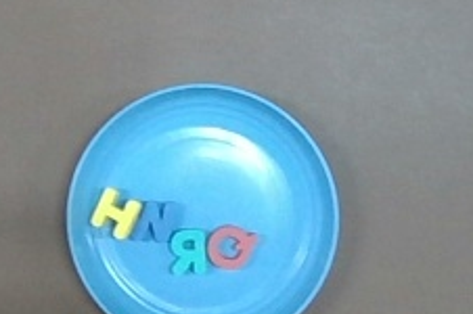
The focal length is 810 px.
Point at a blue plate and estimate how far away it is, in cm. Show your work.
Pixel: (201, 193)
Endpoints: (68, 218), (338, 218)
Apparent size = 338 − 68 = 270 px
Physical size ≈ 19.8 cm
Depth = focal length × physical size ÷ apparent size = 810 × 19.8 ÷ 270 = 59.4 cm
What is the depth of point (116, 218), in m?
0.604
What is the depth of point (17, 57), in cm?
62.3
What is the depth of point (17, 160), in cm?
62.6
